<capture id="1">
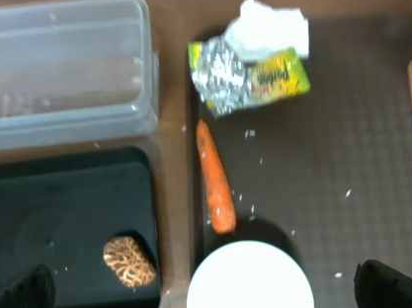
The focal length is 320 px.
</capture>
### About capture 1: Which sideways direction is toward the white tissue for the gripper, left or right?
right

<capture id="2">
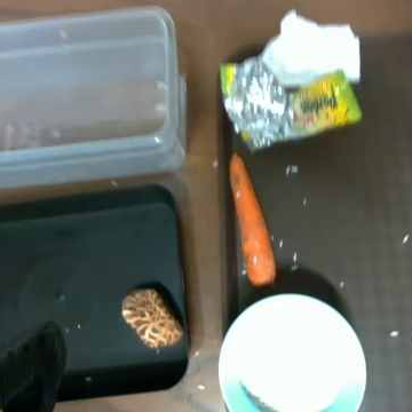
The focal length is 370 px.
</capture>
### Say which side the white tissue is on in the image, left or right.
right

